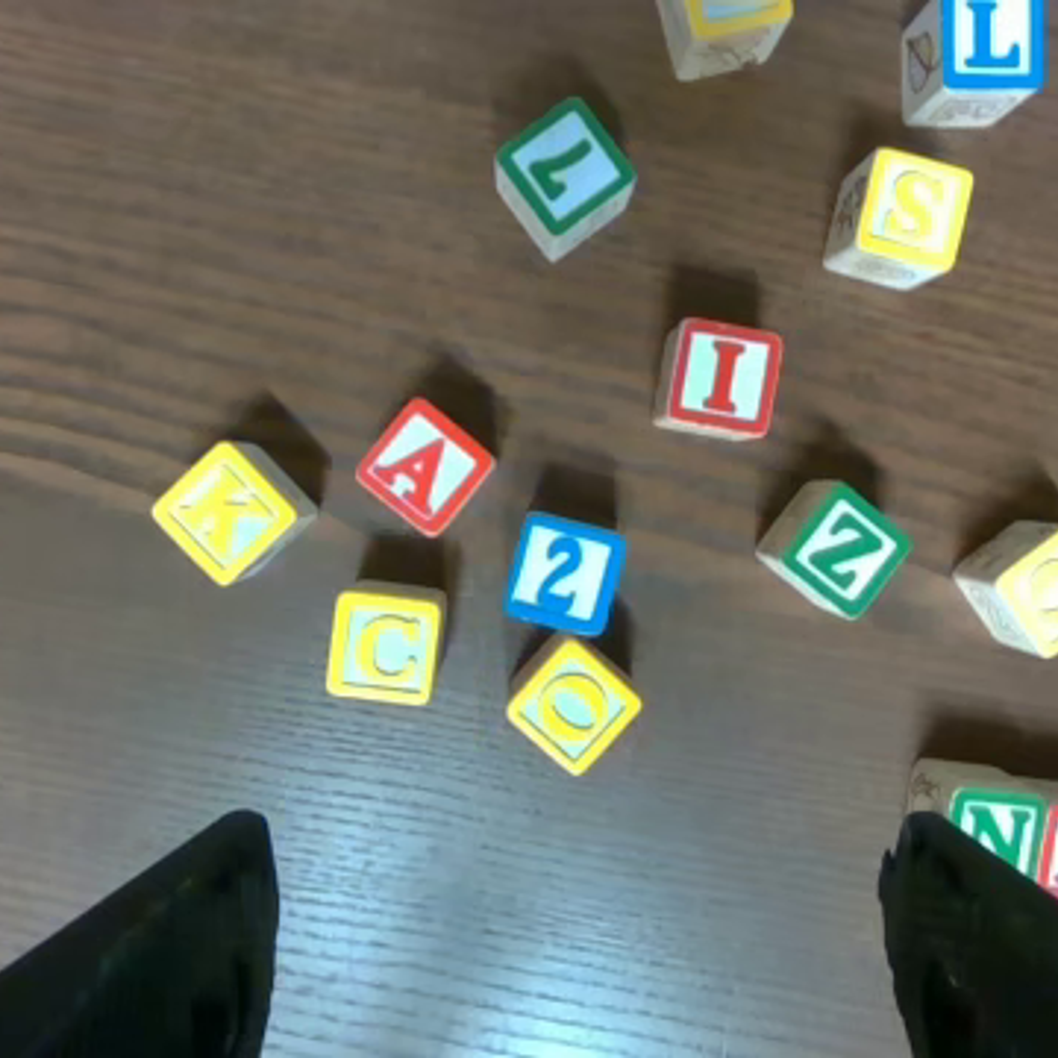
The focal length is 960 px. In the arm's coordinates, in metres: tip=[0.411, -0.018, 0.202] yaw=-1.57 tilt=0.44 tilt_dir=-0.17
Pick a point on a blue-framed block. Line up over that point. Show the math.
Blue-framed block: pixel (551, 612)
Going straight down, the gripper lands at: (519, 621)
Error right in the picture ≈ 0.009 m
Error up in the picture ≈ 0.006 m
Picture right, in the arm's axes = (cos(yaw), sin(yaw)) = (cos(-1.57), sin(-1.57)) = (0.001, -1.000)
Picture up, in the arm's axes = (-sin(yaw), cos(yaw)) = (1.000, 0.001)
Move = error right × picture right + error up × picture up = 0.009 × (0.001, -1.000) + 0.006 × (1.000, 0.001) = (0.006, -0.009) m
Target = tip + move = (0.411, -0.018) + (0.006, -0.009) = (0.417, -0.027) m
Distance to move = √(0.006² + (-0.009)²) = 0.011 m
Lined up before moving (within 0.02 m)? 0.011 < 0.02, so yes
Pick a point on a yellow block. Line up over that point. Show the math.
Yellow block: pixel (577, 703)
Going straight down, the gripper lands at: (519, 621)
Error right in the picture ≈ 0.017 m
Error up in the picture ≈ -0.021 m
Picture right, in the arm's axes = (cos(yaw), sin(yaw)) = (cos(-1.57), sin(-1.57)) = (0.001, -1.000)
Picture up, in the arm's axes = (-sin(yaw), cos(yaw)) = (1.000, 0.001)
Move = error right × picture right + error up × picture up = 0.017 × (0.001, -1.000) + (-0.021) × (1.000, 0.001) = (-0.021, -0.017) m
Target = tip + move = (0.411, -0.018) + (-0.021, -0.017) = (0.390, -0.035) m
Distance to move = √((-0.021)² + (-0.017)²) = 0.027 m
Lined up before moving (within 0.02 m)? 0.027 ≥ 0.02, so no
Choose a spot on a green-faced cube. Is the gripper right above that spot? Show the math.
Green-faced cube: pixel (562, 171)
Going straight down, the gripper lands at: (519, 621)
Error right in the picture ≈ 0.011 m
Error up in the picture ≈ 0.130 m
Picture right, in the arm's axes = (cos(yaw), sin(yaw)) = (cos(-1.57), sin(-1.57)) = (0.001, -1.000)
Picture up, in the arm's axes = (-sin(yaw), cos(yaw)) = (1.000, 0.001)
Move = error right × picture right + error up × picture up = 0.011 × (0.001, -1.000) + 0.130 × (1.000, 0.001) = (0.130, -0.011) m
Target = tip + move = (0.411, -0.018) + (0.130, -0.011) = (0.541, -0.029) m
Distance to move = √(0.130² + (-0.011)²) = 0.130 m
Lined up (within 0.02 m)? 0.130 ≥ 0.02, so no
